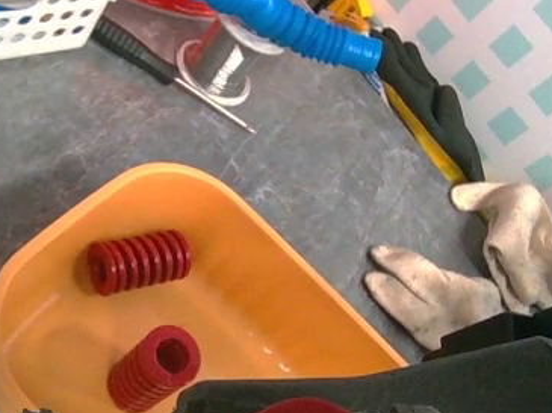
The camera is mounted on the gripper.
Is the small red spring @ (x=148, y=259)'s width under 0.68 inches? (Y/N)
N.

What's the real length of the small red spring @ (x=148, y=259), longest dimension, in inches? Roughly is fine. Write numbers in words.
Two inches.

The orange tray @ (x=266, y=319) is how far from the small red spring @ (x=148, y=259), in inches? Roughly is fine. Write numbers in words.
Three inches.

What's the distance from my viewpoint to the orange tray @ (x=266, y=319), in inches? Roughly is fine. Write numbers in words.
Fourteen inches.

